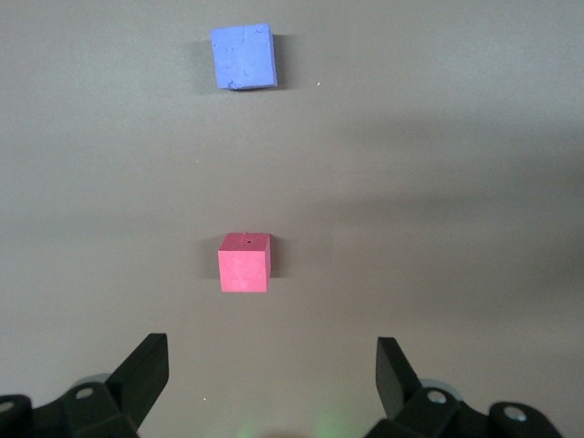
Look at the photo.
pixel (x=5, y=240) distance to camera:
19.9in
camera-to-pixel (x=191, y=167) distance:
18.3in
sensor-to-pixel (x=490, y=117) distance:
17.2in
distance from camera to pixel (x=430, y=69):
16.6in
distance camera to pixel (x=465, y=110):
17.1in
